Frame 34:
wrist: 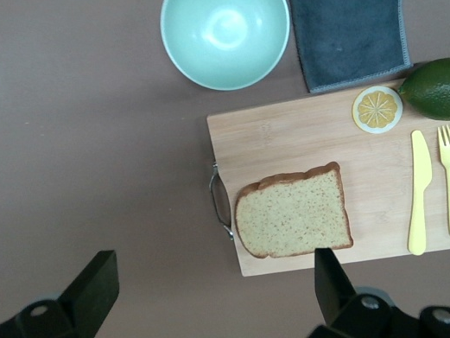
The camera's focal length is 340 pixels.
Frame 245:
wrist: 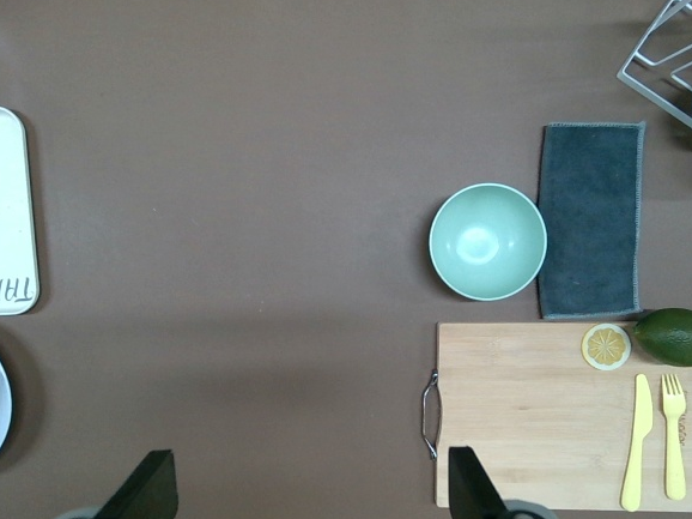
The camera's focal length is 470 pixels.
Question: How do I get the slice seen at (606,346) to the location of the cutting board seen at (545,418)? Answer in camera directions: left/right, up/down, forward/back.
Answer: left by 3 inches, down by 4 inches, forward by 0 inches

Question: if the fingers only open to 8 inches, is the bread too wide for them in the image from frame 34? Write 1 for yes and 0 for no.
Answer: 0

